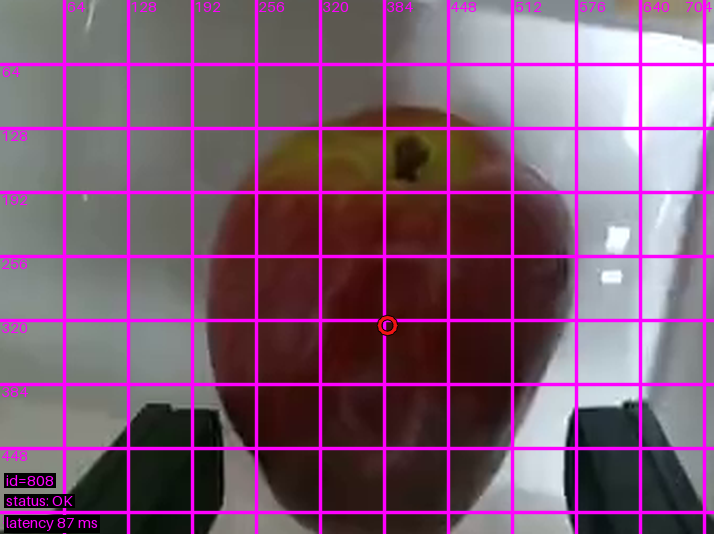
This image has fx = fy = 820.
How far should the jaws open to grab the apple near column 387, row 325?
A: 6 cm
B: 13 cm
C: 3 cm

A: 6 cm

